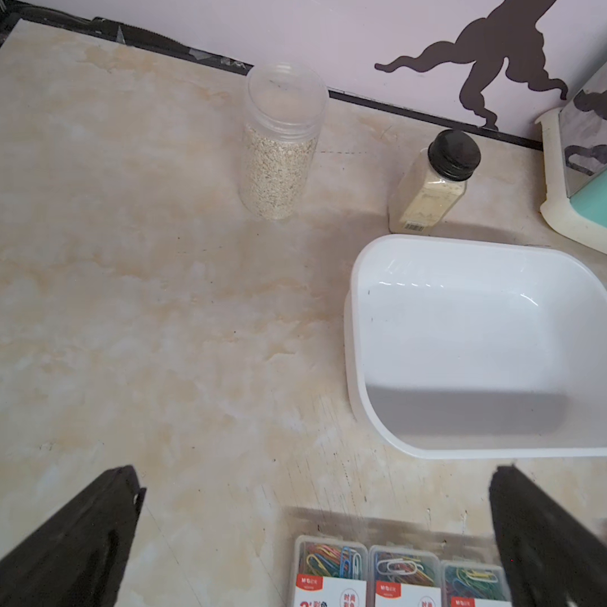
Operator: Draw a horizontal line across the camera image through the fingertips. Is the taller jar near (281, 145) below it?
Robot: No.
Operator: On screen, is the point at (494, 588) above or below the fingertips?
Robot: Below.
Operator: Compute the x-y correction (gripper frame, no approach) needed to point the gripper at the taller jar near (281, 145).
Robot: Left: 0.7 inches and up: 1.6 inches.
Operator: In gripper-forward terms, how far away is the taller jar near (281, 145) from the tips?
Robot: 9.5 inches.
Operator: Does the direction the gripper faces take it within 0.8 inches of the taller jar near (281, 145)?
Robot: No.
